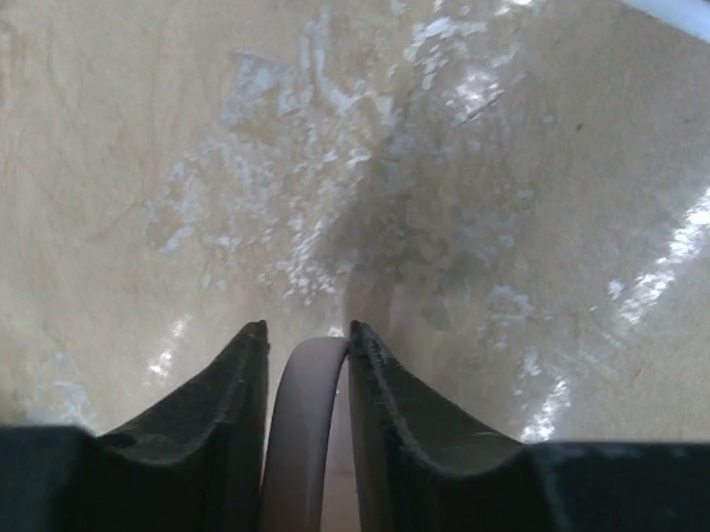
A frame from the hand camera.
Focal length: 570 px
camera-to-pixel (357,49) distance: 5.8 inches
pixel (445,274) observed depth: 6.3 inches
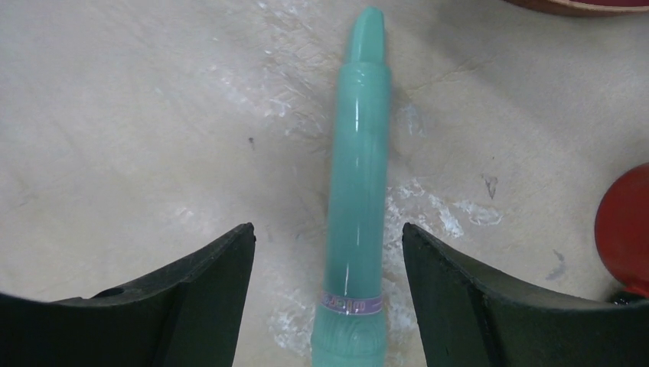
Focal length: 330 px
camera-to-pixel (40,45) distance: 8.5 inches
pixel (79,214) observed depth: 8.7 inches
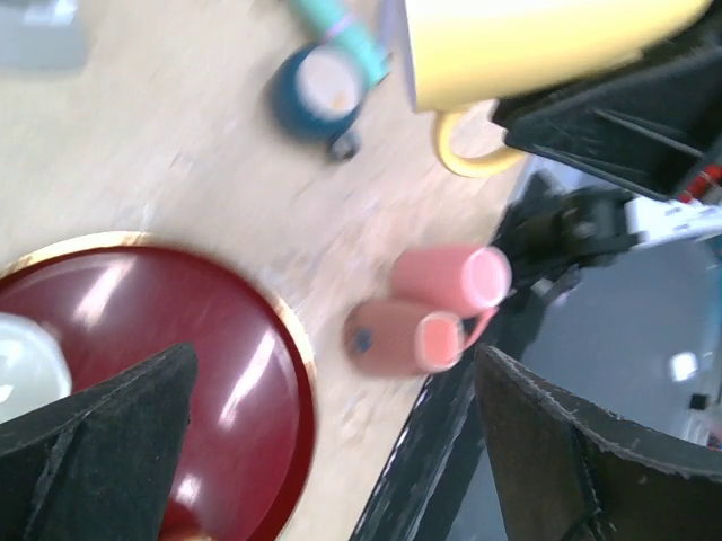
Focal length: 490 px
camera-to-pixel (694,152) distance: 7.7 inches
pixel (695,126) observed depth: 7.6 inches
